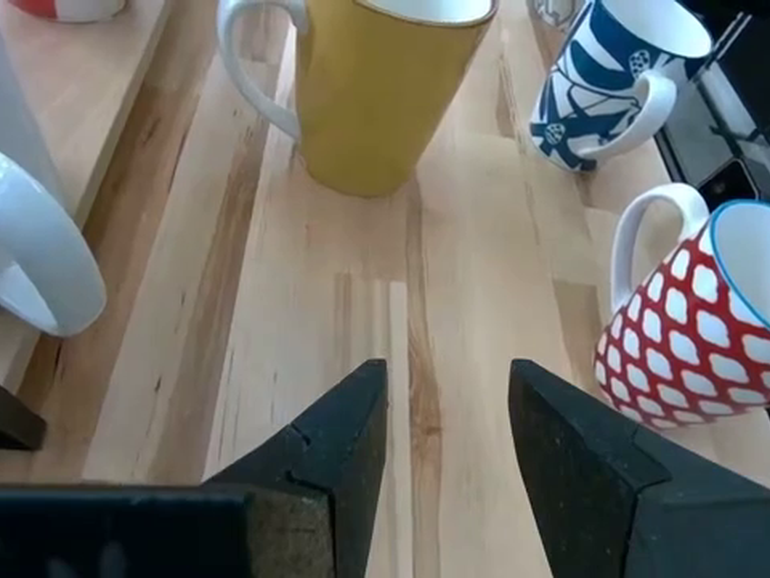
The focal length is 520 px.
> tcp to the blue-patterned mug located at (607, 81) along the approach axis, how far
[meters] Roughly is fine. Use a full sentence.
To be level with the blue-patterned mug located at (607, 81), the gripper must still advance 0.25 m.
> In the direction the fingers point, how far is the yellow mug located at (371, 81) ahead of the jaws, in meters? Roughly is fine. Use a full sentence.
The approach depth from the fingertips to the yellow mug located at (371, 81) is about 0.16 m.
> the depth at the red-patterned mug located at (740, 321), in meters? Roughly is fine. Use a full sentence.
Along the camera's viewing axis, the red-patterned mug located at (740, 321) is 0.20 m out.
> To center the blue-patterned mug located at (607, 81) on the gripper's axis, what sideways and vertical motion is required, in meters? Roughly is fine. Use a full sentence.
The end effector points straight at the blue-patterned mug located at (607, 81) after shifting 0.11 m to the right and 0.07 m up.
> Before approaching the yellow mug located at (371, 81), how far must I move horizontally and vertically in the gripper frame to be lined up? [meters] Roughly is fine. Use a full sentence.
The sideways and vertical offset from the gripper's axis to the yellow mug located at (371, 81) is 0.03 m to the left and 0.07 m up.
